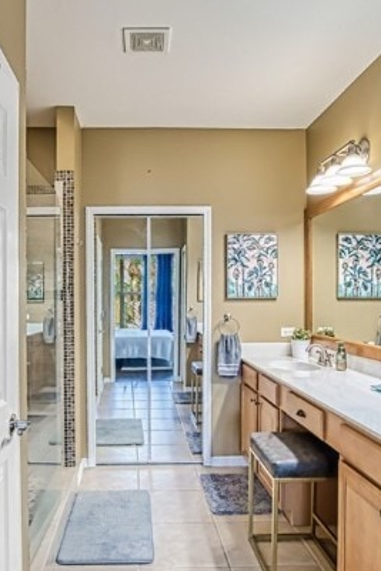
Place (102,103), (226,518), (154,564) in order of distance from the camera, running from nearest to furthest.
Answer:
(154,564) < (226,518) < (102,103)

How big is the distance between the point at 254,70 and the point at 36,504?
2.80 metres

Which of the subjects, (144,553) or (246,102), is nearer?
(144,553)

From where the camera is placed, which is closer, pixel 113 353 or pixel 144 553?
pixel 144 553

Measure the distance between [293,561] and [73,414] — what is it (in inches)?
74.6

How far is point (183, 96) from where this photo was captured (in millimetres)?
3646

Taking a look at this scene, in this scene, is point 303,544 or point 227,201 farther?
point 227,201

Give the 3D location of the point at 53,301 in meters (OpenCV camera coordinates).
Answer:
(-0.94, 0.12, 3.55)

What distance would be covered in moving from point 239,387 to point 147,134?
2139 millimetres

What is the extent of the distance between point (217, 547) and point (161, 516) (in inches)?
20.4

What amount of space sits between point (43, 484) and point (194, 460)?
5.15ft

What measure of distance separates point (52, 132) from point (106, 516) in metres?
2.91

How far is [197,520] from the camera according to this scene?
305 centimetres

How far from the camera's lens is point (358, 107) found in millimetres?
3410

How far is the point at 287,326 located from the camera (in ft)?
14.0

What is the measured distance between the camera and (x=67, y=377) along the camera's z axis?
12.3ft

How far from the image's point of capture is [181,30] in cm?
280

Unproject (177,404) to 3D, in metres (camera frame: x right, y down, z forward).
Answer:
(-0.12, 1.08, 4.64)

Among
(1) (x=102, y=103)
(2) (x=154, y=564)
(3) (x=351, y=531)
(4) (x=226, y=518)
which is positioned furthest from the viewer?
(1) (x=102, y=103)

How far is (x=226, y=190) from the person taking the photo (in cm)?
429

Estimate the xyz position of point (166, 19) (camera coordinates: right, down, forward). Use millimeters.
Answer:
(-123, -1290, 2688)

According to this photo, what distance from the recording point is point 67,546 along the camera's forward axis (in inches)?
105

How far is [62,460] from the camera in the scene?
3633mm
